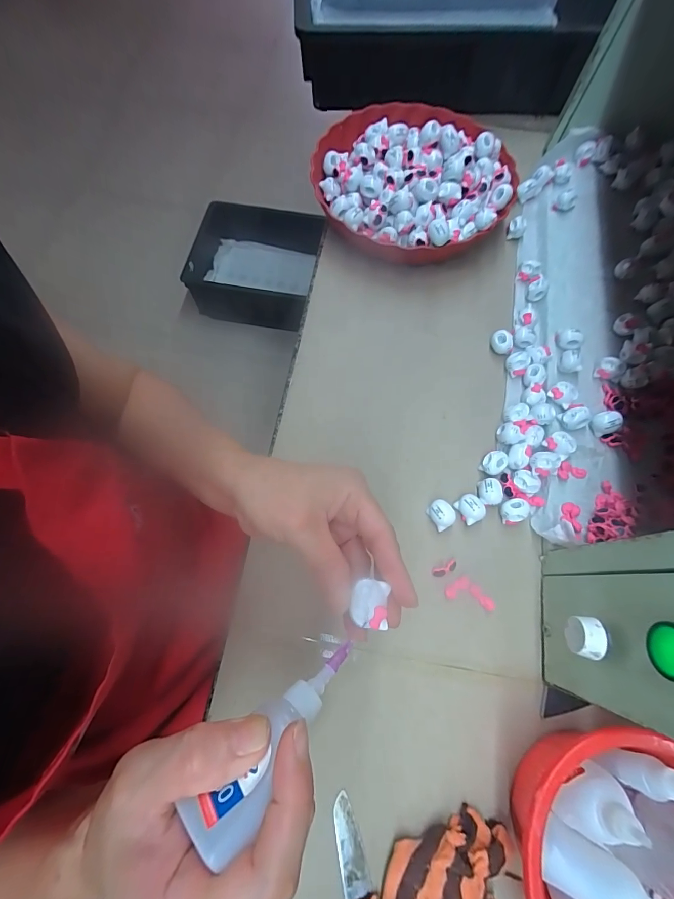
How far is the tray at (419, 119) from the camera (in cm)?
44.3
